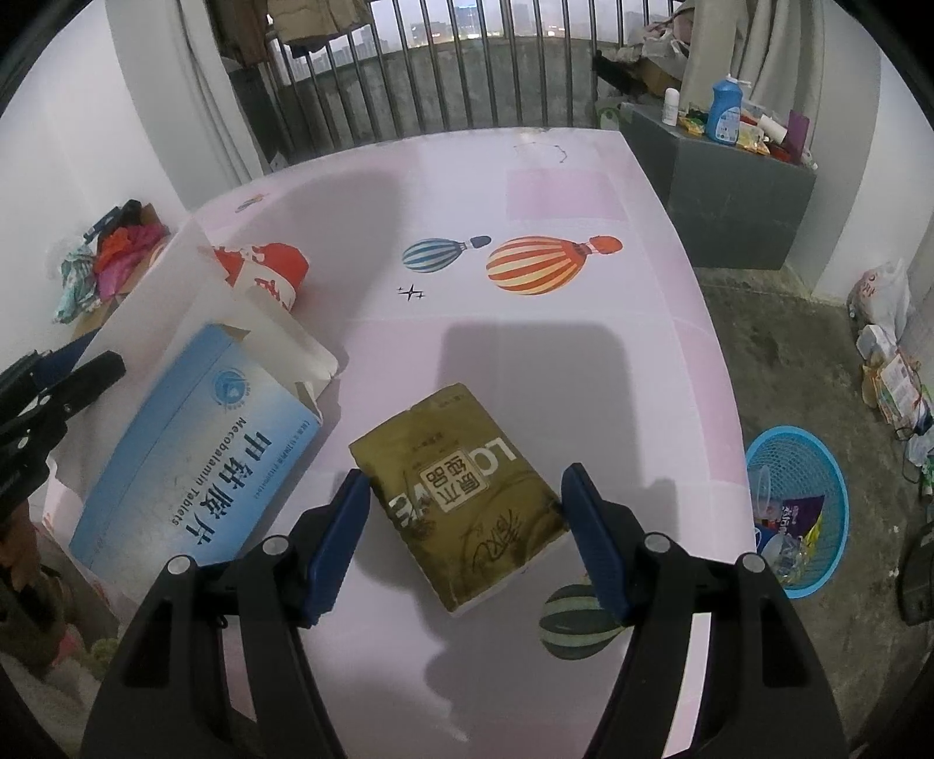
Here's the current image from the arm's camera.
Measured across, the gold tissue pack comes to 5 centimetres.
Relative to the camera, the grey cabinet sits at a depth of 65 centimetres.
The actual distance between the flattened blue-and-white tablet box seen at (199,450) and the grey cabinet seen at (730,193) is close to 113 centimetres.
